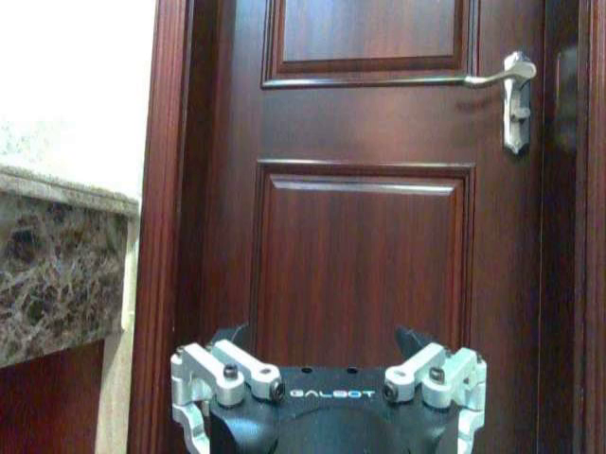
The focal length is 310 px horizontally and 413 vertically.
Q: Does the camera see the surface at (x=300, y=210) at a greater distance than the surface at (x=71, y=290)? (Y/N)
A: Y.
Q: Let me know whether the surface at (x=308, y=46) is farther from the camera than 100 cm. (Y/N)
A: N.
Q: How far does the surface at (x=589, y=113) sit from the surface at (x=308, y=46)?
A: 51.1 cm.
Q: Range to the surface at (x=287, y=170)?
A: 67.3 cm.
